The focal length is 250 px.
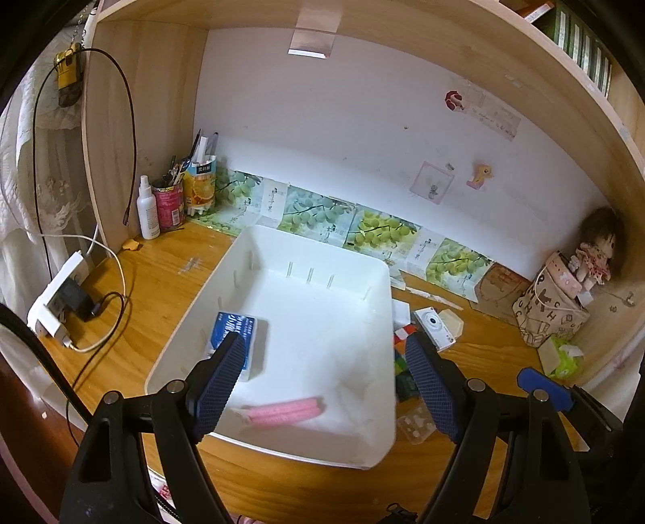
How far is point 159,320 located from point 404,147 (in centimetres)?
52.4

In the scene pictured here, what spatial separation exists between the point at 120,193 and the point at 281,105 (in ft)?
1.174

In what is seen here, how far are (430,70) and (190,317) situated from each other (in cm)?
54.7

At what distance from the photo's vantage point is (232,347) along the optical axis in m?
0.097

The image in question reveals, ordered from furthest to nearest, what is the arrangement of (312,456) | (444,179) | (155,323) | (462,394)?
(444,179) > (155,323) > (312,456) > (462,394)

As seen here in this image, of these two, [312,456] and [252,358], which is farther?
[252,358]

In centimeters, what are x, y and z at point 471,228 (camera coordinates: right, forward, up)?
(33.4, 47.9, 9.2)

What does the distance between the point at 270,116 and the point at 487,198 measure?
487 mm

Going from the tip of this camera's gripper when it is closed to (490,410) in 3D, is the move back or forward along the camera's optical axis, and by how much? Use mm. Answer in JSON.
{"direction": "back", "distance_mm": 76}

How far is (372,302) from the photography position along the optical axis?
0.407 metres

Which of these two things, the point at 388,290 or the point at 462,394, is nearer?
the point at 462,394

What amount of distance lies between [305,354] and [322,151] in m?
0.380

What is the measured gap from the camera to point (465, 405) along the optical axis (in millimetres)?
62

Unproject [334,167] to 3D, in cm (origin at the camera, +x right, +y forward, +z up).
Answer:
(2.4, 47.6, 20.9)

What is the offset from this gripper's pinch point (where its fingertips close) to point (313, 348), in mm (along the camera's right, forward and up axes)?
(-15, 219, -81)

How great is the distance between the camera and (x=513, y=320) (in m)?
0.519

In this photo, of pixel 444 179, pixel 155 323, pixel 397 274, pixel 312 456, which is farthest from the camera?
pixel 397 274

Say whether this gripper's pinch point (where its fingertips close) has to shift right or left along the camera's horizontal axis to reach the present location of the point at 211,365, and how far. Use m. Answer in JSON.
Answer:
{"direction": "left", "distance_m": 0.043}

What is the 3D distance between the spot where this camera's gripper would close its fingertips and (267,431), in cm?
20.4

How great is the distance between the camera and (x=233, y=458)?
0.206m

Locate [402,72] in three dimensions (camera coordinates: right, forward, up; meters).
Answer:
(0.145, 0.328, 0.360)

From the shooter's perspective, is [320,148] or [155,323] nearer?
[155,323]

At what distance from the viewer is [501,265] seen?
51.0 cm

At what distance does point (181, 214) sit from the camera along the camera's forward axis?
1.541 ft

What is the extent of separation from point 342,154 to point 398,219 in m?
0.183

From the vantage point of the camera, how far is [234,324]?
0.307 meters

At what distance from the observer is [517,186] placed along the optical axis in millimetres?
390
